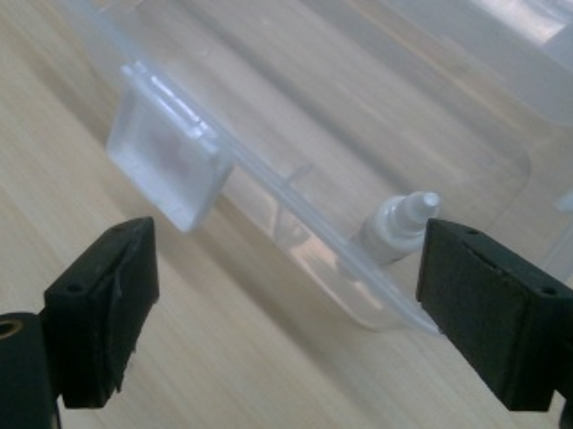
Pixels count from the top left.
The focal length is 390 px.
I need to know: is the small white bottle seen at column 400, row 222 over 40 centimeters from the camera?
Nope
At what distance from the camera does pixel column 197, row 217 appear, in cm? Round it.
I'd estimate 19 centimeters.
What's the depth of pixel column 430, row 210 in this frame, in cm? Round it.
I'd estimate 18 centimeters.
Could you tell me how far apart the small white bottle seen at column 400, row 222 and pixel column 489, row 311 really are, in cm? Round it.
The distance is about 12 centimeters.
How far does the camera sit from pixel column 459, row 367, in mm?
240 millimeters.
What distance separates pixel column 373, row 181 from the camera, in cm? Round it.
Depth: 27 centimeters.
